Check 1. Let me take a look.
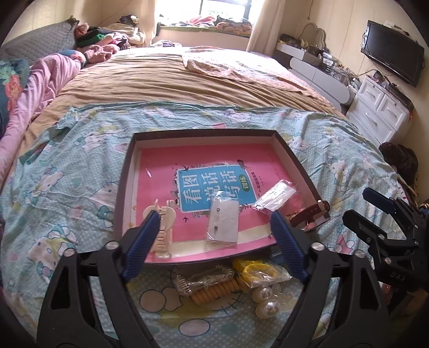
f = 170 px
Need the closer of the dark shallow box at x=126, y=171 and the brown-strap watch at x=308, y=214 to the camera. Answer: brown-strap watch
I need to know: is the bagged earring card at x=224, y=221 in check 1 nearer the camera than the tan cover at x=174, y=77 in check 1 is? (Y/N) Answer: Y
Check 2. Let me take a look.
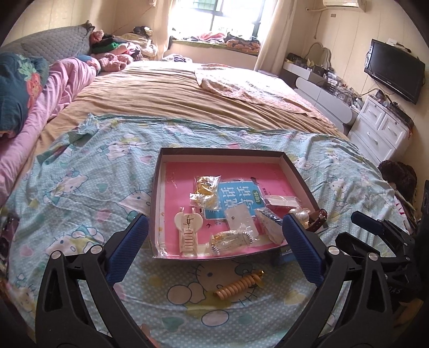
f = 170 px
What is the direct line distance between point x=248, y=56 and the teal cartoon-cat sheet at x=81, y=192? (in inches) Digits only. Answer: 115.0
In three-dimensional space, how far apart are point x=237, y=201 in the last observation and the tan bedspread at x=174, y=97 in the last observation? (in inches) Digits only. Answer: 21.4
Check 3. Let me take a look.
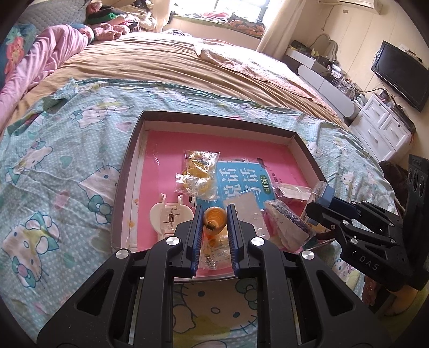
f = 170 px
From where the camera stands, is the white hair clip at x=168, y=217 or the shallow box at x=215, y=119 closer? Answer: white hair clip
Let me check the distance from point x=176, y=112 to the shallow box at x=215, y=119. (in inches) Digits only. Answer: 2.5
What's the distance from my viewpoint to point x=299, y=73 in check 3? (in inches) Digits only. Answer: 70.8
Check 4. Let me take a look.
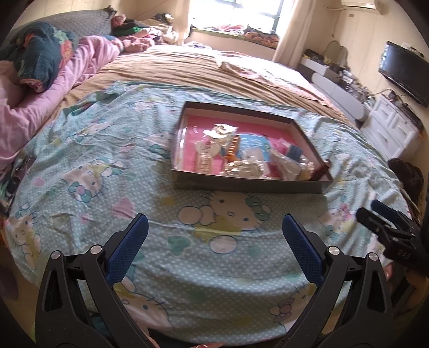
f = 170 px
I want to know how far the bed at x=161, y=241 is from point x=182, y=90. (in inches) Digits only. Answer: 19.1
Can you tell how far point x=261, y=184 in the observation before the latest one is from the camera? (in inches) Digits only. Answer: 9.4
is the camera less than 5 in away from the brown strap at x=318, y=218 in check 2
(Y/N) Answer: N
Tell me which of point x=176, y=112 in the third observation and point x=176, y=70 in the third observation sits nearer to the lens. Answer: point x=176, y=112 in the third observation
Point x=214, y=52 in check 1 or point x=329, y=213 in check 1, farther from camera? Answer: point x=214, y=52 in check 1
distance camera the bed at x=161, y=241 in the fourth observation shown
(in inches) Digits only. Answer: 7.1
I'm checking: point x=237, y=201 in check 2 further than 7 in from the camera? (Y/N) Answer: Y
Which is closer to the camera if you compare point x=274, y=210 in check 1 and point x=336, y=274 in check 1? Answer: point x=336, y=274 in check 1
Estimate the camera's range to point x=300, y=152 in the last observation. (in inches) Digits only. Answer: 11.8
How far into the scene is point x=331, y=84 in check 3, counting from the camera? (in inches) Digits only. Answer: 51.3
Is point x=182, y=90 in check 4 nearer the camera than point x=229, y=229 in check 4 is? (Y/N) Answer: N
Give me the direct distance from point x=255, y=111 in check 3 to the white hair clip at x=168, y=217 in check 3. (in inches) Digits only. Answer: 13.8
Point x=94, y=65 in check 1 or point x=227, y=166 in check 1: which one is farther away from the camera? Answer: point x=94, y=65 in check 1
